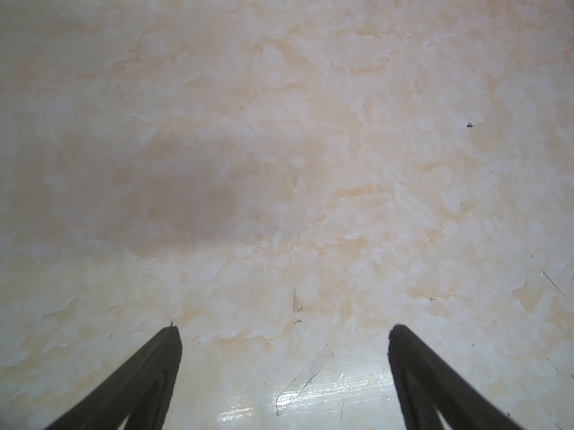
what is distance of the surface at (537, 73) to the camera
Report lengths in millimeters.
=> 326 millimeters
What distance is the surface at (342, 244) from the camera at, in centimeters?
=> 24.8 centimeters
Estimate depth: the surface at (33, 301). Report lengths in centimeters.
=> 19.8 centimeters
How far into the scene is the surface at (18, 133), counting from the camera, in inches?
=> 8.5 inches
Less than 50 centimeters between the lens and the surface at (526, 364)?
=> yep
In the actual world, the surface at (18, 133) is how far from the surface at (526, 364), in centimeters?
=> 54.4 centimeters
